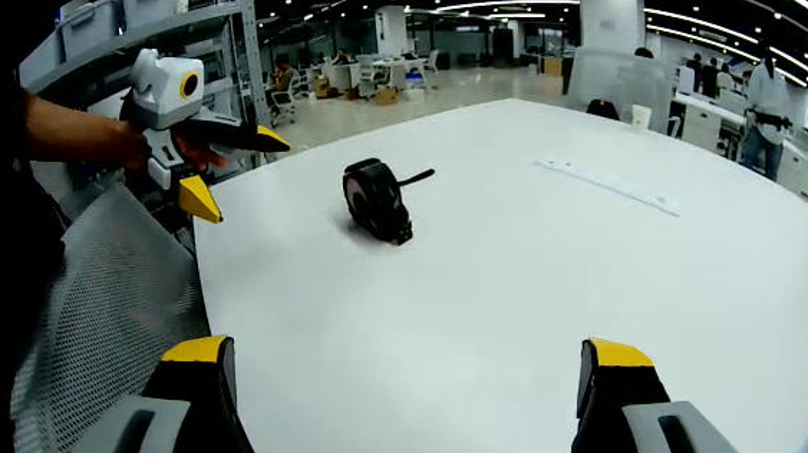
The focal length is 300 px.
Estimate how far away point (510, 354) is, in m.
0.209
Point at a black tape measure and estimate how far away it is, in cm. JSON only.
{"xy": [378, 208], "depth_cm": 34.9}
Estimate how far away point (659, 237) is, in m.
0.307
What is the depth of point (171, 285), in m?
0.276
